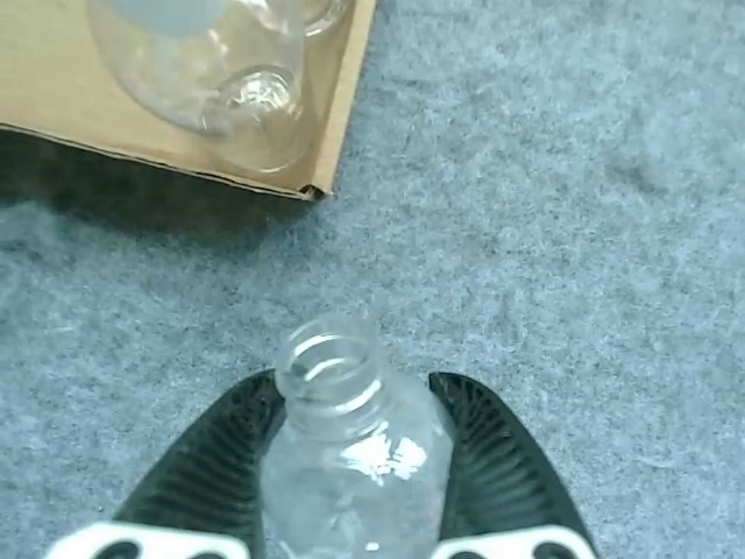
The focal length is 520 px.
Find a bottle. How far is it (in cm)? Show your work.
Pixel: (211, 64)
Edge pixels: (122, 86), (309, 86)
Size in pixels = 309 - 122 = 187 px
Physical size ≈ 6.4 cm
Distance from the camera = focal length * physical size / size in pixels = 520 * 6.4 / 187 = 17.8 cm
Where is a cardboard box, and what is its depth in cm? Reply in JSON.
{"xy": [61, 96], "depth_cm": 17.9}
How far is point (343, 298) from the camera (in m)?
0.195
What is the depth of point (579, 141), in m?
0.199
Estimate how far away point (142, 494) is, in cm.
8.1
